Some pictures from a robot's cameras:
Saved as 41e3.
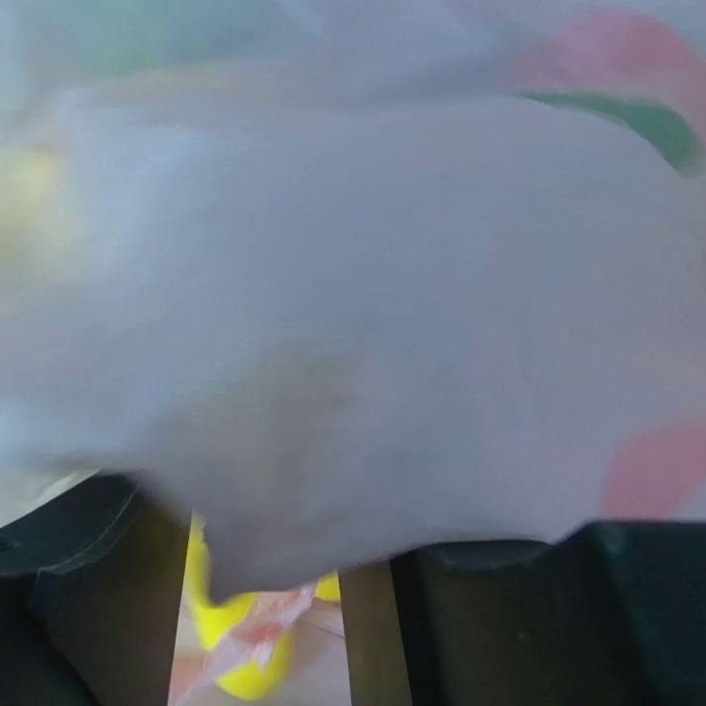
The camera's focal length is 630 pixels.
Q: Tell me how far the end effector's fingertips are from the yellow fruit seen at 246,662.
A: 13.1 centimetres
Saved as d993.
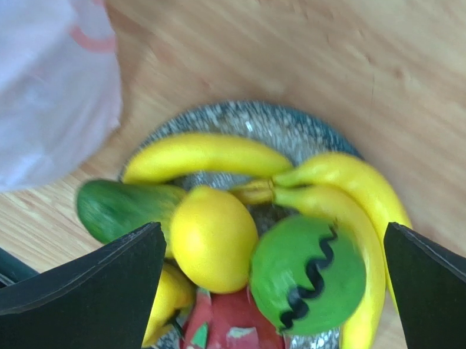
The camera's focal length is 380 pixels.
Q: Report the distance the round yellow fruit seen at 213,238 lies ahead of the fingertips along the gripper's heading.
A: 6.3 centimetres
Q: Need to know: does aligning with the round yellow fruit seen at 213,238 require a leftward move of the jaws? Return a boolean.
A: True
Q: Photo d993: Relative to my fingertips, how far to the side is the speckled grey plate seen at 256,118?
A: Left by 1.7 centimetres
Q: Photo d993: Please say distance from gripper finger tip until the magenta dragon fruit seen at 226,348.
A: 18.0 centimetres
